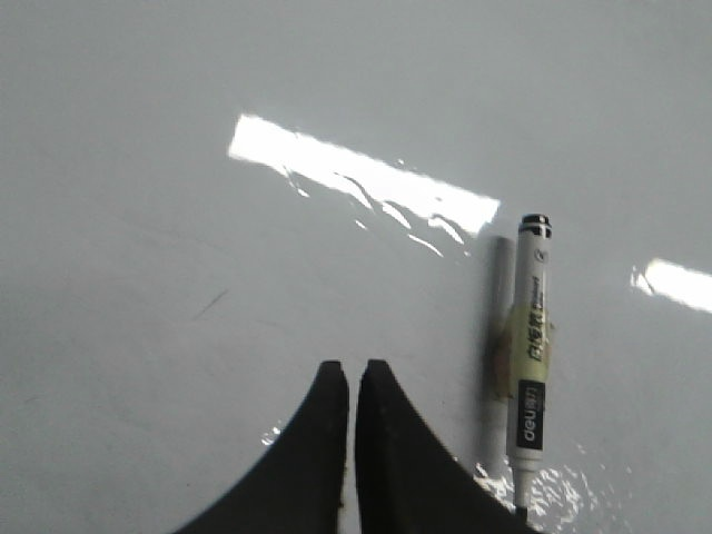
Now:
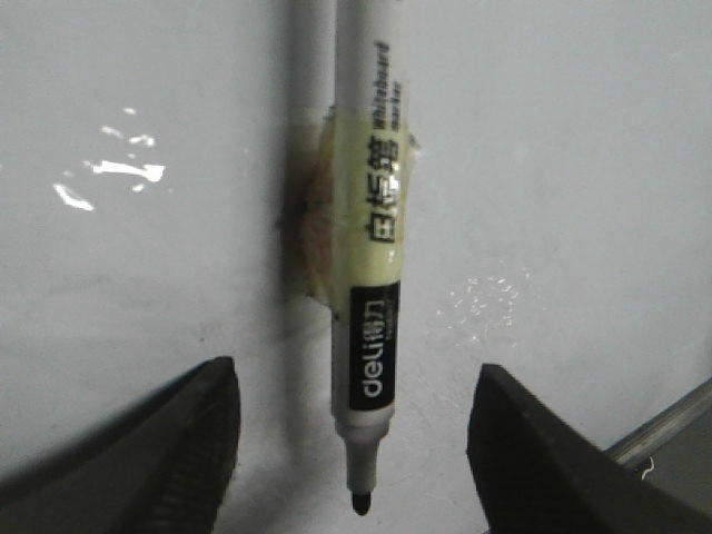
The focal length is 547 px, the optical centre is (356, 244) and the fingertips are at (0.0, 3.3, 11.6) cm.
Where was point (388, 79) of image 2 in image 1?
[538, 290]
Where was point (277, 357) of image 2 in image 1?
[477, 430]
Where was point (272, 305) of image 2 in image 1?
[476, 399]
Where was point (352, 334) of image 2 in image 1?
[519, 404]
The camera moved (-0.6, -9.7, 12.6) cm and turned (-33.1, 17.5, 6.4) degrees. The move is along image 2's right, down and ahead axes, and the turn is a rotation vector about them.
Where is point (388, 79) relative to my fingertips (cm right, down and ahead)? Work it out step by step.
Same point in image 1: (538, 290)
Lens distortion: small
Without the rotation = (538, 290) rotated by (33.1, -17.5, -6.4) degrees = (358, -59)
Disparity in y = -59 - 79 = -138 px
Pixels from centre = -59 - 244 = -303 px
Depth = (focal length * move down - pixels from centre * move ahead) / disparity = (547 * (-9.7) - (-303) * 12.6) / (-138) = (-5305.9 - (-3817.8)) / (-138) = -1488.1 / (-138) = 10.8 cm
Right of the camera = (x - centre x) * depth / focal length = (388 - 356) * 10.8 / 547 = 0.6 cm
Down from the camera = (y - centre y) * depth / focal length = (79 - 244) * 10.8 / 547 = -3.3 cm
From the fingertips = (right, down, depth) - fingertips = (0.6, -3.3, 10.8) - (0.0, 3.3, 11.6) = (0.6, -6.6, -0.8) cm
Between the fingers? no
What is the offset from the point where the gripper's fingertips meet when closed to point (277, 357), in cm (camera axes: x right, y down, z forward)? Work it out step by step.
Same point in image 1: (477, 430)
Lens distortion: small
Without the rotation = (477, 430) rotated by (33.1, -17.5, -6.4) degrees = (304, 97)
Disparity in y = 97 - 357 = -260 px
Pixels from centre = 97 - 244 = -147 px
Depth = (focal length * move down - pixels from centre * move ahead) / disparity = (547 * (-9.7) - (-147) * 12.6) / (-260) = (-5305.9 - (-1852.2)) / (-260) = -3453.7 / (-260) = 13.3 cm
Right of the camera = (x - centre x) * depth / focal length = (277 - 356) * 13.3 / 547 = -1.9 cm
Down from the camera = (y - centre y) * depth / focal length = (357 - 244) * 13.3 / 547 = 2.7 cm
From the fingertips = (right, down, depth) - fingertips = (-1.9, 2.7, 13.3) - (0.0, 3.3, 11.6) = (-1.9, -0.6, 1.7) cm
Between the fingers? no
